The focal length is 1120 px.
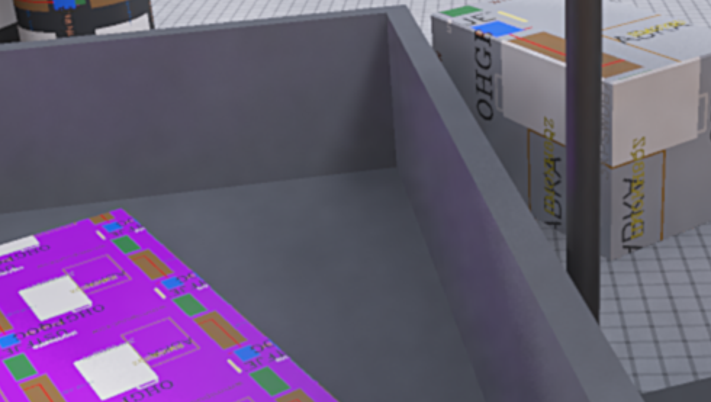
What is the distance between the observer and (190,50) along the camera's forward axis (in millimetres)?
471

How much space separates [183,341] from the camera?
36.7cm

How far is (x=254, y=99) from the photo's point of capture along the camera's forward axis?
48.3 centimetres

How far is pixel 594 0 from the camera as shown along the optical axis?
0.256 meters

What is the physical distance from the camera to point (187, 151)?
49.0 centimetres

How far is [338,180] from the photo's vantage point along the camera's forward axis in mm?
496

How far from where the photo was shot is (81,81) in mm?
471

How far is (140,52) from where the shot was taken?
0.469m
